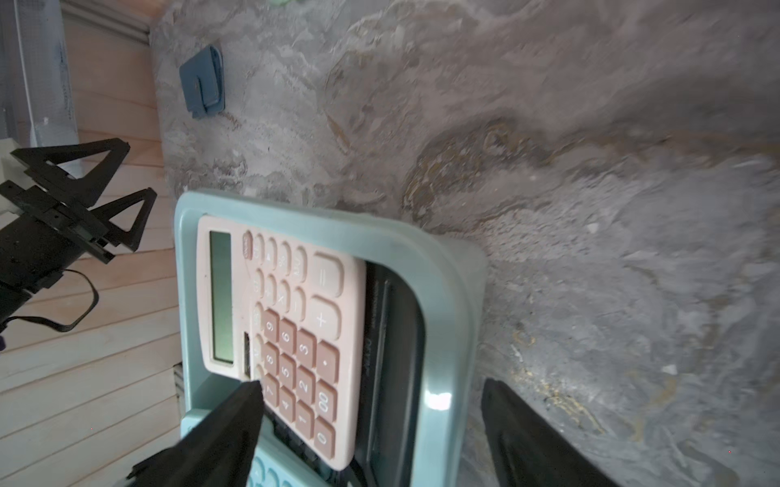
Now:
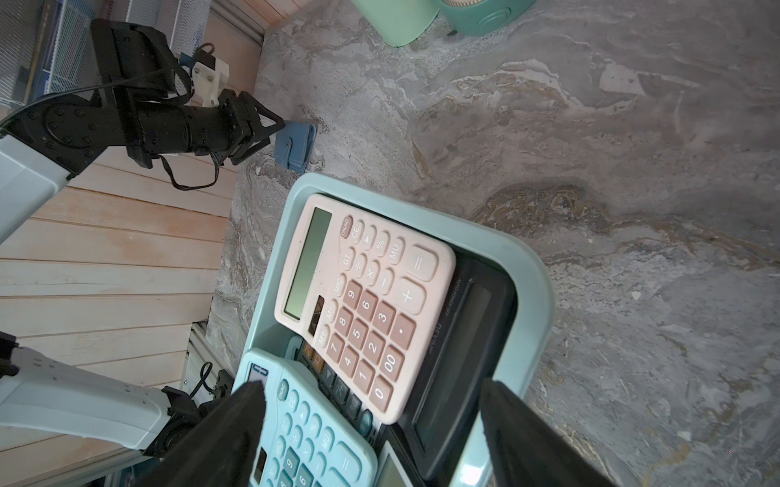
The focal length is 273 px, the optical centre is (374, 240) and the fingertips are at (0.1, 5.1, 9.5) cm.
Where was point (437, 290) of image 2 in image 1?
[350, 305]
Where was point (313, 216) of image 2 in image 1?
[211, 241]
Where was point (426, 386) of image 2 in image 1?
[371, 415]
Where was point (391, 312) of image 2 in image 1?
[311, 341]
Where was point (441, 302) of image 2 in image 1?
[360, 316]
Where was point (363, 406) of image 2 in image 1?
[314, 450]
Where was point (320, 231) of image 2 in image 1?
[224, 256]
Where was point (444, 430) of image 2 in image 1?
[395, 461]
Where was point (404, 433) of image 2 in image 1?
[363, 470]
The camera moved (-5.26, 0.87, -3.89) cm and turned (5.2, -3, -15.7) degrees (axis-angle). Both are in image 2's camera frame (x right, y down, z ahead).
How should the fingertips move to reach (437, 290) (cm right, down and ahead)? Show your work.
In image 1: (350, 305)
Lens distortion: small
Corrected for the turn = (350, 305) rotated by (-5.2, 3, 15.7) degrees = (343, 324)
Shift in x = 343 − 437 = -94 px
Pixels from centre = 343 − 374 = -31 px
Depth = (focal length × move right − pixels from centre × move ahead) / shift = (273 × (-5.26) − (-31) × (-3.89)) / (-94) = (-1435.98 − 120.59) / (-94) = -1556.57 / (-94) = 16.6 cm
Right of the camera = (x − centre x) × depth / focal length = (437 − 374) × 16.6 / 273 = 3.8 cm
Down from the camera = (y − centre y) × depth / focal length = (290 − 240) × 16.6 / 273 = 3.0 cm
From the fingertips = (right, down, depth) − fingertips = (3.8, 3.0, 16.6) − (0.1, 5.1, 9.5) = (3.7, -2.1, 7.1) cm
Between the fingers? no
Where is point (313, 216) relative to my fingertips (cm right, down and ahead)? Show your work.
In image 1: (211, 241)
Lens distortion: small
Corrected for the turn = (211, 241) rotated by (-5.2, 3, 15.7) degrees = (232, 224)
Shift in x = 232 − 313 = -81 px
Pixels from centre = 232 − 374 = -142 px
Depth = (focal length × move right − pixels from centre × move ahead) / shift = (273 × (-5.26) − (-142) × (-3.89)) / (-81) = (-1435.98 − 552.38) / (-81) = -1988.36 / (-81) = 24.5 cm
Right of the camera ≈ -5.5 cm
Down from the camera ≈ -2.0 cm
From the fingertips = (right, down, depth) − fingertips = (-5.5, -2.0, 24.5) − (0.1, 5.1, 9.5) = (-5.6, -7.1, 15.0) cm
Between the fingers? no
